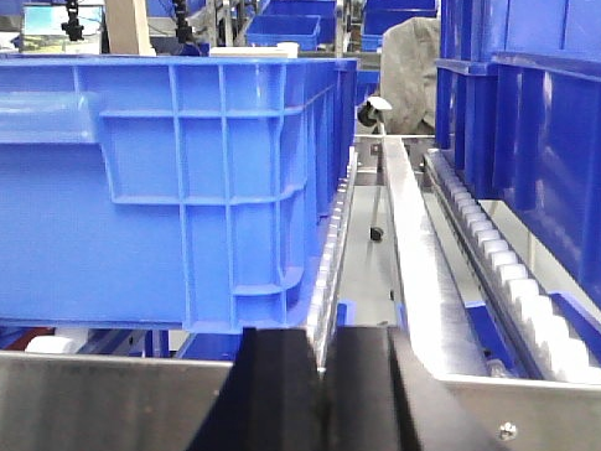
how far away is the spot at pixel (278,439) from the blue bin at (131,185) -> 264 mm
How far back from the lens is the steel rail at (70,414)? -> 303 mm
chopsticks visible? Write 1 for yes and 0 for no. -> 0
